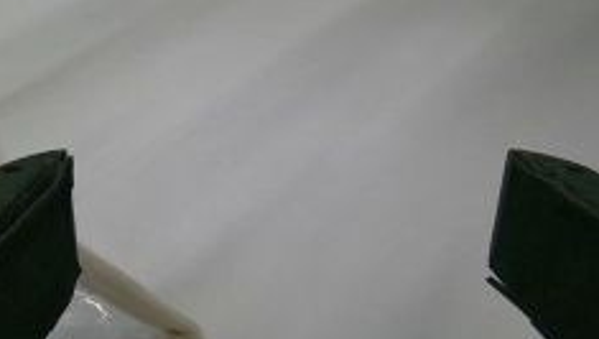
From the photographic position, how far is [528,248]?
0.309 ft

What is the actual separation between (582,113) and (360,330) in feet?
0.426

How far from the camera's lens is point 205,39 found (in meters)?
0.294

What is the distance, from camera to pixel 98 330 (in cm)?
16.4

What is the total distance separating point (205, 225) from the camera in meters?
0.194

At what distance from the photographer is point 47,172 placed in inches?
3.54

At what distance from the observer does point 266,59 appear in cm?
27.2

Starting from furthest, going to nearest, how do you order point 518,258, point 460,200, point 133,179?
point 133,179
point 460,200
point 518,258

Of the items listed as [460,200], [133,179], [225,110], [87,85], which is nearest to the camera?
[460,200]

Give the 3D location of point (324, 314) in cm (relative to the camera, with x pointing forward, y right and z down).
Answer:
(16.4, 0.7, 4.3)

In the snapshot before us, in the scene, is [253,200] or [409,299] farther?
[253,200]

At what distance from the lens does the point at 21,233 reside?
0.078m

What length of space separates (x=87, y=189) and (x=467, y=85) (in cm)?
16.3

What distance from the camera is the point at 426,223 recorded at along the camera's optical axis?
18.7 cm

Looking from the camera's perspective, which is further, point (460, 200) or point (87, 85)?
point (87, 85)

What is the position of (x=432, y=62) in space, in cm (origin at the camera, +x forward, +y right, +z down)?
(25.8, 5.9, -4.8)

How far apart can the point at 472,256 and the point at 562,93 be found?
0.096 meters

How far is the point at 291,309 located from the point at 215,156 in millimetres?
79

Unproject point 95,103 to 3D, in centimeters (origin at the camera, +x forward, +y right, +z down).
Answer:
(25.8, -9.8, -3.2)

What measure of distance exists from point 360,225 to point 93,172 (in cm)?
11.1

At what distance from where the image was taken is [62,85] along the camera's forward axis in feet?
0.895

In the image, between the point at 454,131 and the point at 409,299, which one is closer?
the point at 409,299

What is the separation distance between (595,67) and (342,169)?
12.1 cm
